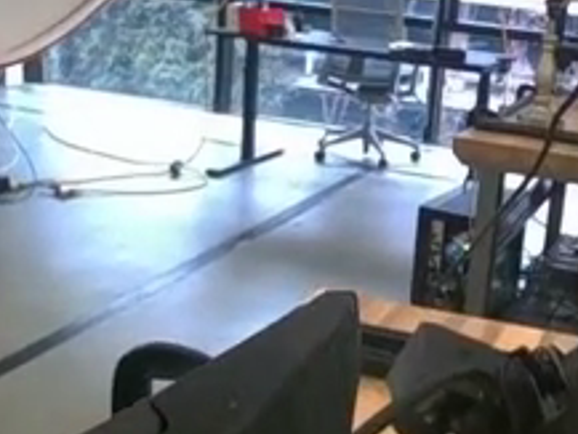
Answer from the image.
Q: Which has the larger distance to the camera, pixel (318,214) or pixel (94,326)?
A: pixel (318,214)
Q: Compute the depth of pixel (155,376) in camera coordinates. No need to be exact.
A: 0.8 meters
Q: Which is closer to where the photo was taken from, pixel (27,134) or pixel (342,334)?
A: pixel (342,334)
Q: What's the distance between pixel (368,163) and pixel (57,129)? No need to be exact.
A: 1.8 meters
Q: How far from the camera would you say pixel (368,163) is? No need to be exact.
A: 5.2 meters
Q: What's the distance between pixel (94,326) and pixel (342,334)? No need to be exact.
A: 3.0 meters
